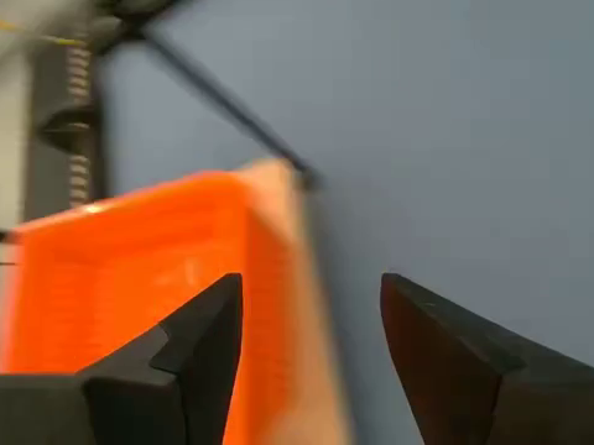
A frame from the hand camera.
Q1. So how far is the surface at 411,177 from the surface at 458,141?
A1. 33 millimeters.

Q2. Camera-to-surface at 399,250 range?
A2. 239 millimeters.

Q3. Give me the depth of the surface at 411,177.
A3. 248 millimeters.

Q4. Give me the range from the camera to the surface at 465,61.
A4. 250 millimeters.

